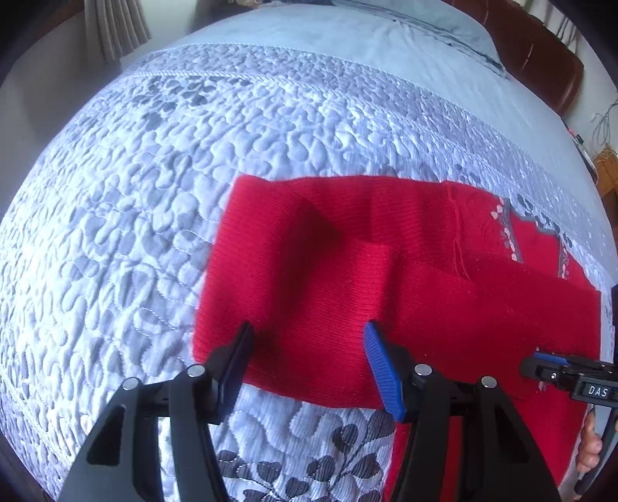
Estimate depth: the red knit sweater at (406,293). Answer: About 15.0 cm.
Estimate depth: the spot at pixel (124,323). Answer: About 12.4 cm.
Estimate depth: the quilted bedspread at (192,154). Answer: About 18.5 cm.
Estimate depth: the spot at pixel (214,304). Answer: About 12.6 cm.
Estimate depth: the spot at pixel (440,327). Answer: About 14.4 cm.
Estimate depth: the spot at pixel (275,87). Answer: About 24.2 cm.
